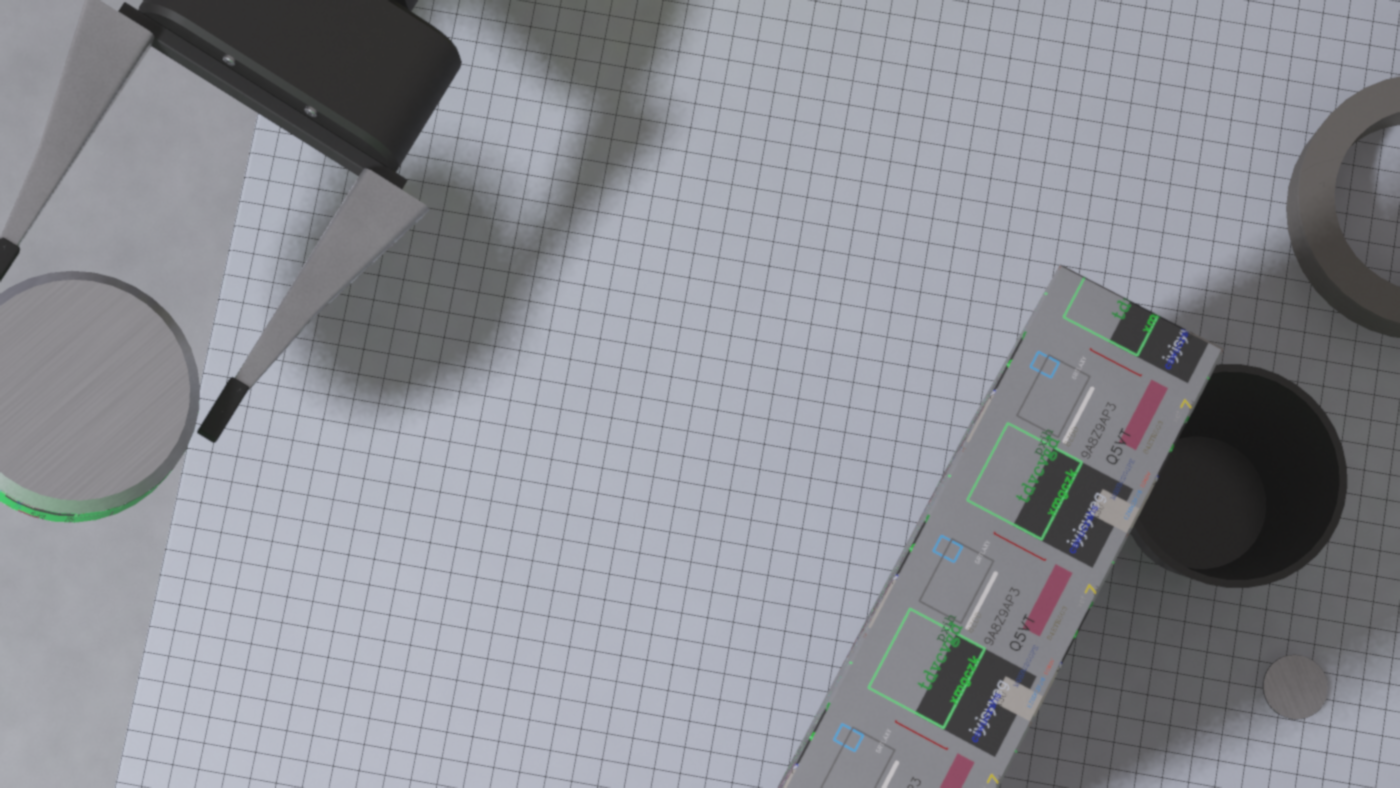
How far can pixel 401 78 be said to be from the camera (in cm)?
98.8

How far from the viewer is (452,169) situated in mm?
1117

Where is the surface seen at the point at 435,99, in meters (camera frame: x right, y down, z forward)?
(-0.097, -0.108, 1.000)

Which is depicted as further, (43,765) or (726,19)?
(43,765)

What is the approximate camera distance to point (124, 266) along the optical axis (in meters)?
1.948

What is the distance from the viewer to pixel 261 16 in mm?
976

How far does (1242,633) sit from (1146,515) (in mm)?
60

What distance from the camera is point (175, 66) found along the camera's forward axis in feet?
6.479

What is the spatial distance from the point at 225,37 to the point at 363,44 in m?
0.050

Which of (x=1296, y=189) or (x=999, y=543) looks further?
(x=1296, y=189)

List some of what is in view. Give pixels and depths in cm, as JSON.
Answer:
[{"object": "cup", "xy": [1246, 484], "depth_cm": 108.9}]

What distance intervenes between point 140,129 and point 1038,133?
1.010 m

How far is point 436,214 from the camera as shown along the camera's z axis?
3.652 feet

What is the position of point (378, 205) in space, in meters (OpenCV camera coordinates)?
(-0.117, -0.068, 0.988)

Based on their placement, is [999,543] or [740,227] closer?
[999,543]

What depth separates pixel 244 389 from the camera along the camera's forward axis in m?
0.967

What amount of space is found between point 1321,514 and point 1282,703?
0.299 feet

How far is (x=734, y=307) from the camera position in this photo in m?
1.106
